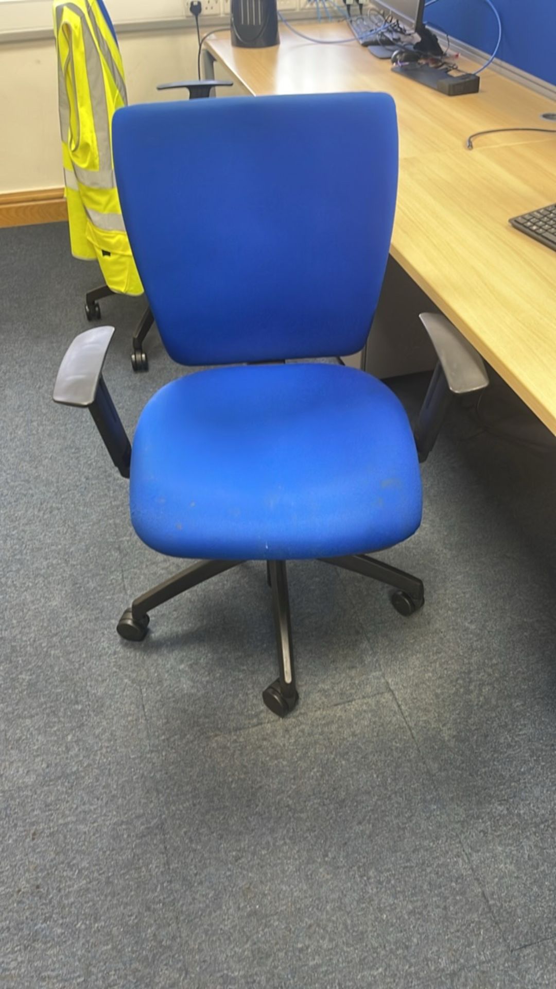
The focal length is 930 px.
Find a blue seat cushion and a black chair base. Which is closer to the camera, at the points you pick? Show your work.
Blue seat cushion: at (274, 464), depth ≈ 157.2 cm
Black chair base: at (280, 607), depth ≈ 181.2 cm
Depths: 157.2 < 181.2
Answer: blue seat cushion
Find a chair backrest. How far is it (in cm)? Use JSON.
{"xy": [259, 220], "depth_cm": 163.5}
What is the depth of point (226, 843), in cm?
163.3
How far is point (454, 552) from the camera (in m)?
2.085
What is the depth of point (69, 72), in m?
2.235
